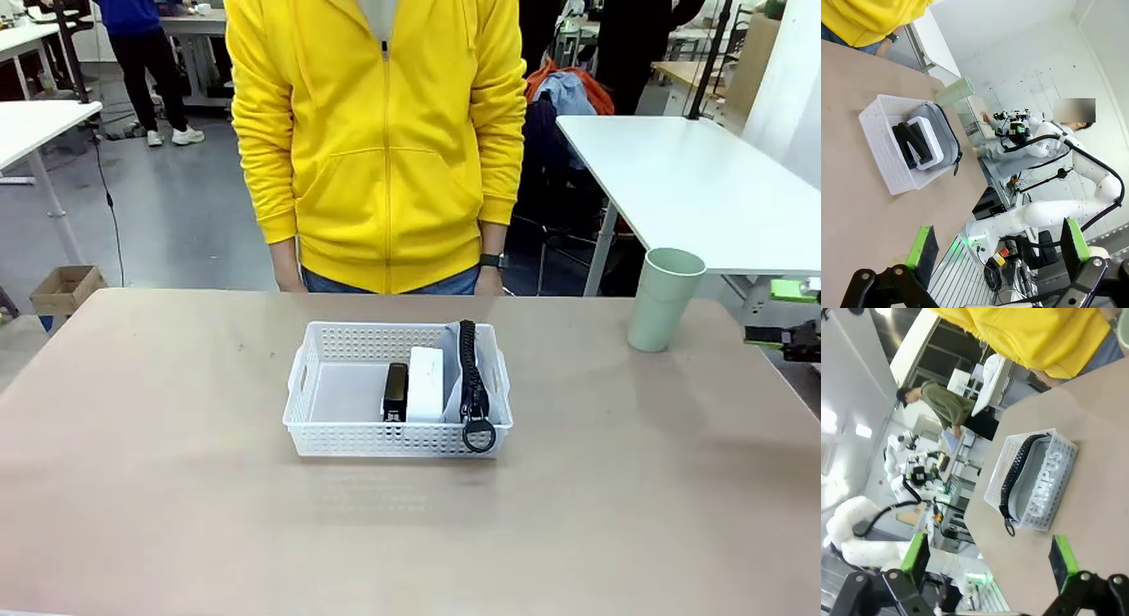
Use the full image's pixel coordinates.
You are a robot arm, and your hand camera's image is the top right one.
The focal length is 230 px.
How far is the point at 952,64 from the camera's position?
1.621m

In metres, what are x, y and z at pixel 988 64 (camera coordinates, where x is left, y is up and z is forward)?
(-0.209, 1.390, 3.434)

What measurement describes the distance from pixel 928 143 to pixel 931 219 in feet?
0.643

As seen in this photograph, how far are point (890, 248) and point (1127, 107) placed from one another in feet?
11.096

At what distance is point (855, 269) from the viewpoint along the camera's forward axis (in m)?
0.309

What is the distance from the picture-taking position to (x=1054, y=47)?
122.80 inches

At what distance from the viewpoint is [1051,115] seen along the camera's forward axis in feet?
10.902

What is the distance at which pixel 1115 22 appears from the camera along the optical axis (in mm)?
2042

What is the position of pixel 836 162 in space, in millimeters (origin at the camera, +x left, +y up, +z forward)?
(250, -14, 367)

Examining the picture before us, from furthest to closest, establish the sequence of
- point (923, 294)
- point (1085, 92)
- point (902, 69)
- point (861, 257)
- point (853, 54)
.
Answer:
point (1085, 92) > point (902, 69) > point (853, 54) > point (861, 257) > point (923, 294)

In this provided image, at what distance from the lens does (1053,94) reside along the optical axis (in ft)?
10.703

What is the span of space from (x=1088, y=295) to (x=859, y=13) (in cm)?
74.7

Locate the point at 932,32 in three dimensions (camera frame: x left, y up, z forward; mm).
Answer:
(302, 851, 1462)

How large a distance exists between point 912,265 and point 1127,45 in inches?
116.98

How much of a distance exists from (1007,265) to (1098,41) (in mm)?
3025

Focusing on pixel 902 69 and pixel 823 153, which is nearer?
pixel 823 153

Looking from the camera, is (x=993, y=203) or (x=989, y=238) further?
(x=993, y=203)

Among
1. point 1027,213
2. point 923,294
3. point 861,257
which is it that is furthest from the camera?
point 1027,213

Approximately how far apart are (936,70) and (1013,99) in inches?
86.70

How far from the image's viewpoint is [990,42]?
129.61 inches

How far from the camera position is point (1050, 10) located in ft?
8.827

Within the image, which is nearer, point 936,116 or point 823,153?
point 823,153

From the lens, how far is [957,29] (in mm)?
2766
